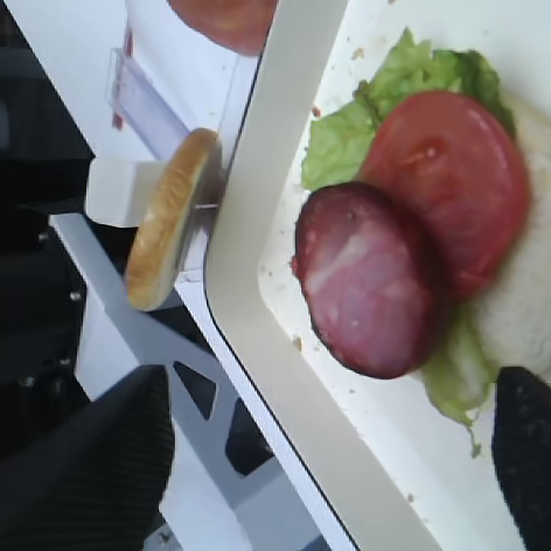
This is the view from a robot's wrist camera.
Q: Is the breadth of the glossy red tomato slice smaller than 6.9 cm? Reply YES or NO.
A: YES
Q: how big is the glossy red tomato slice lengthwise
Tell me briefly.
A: Looks like 4.9 cm.
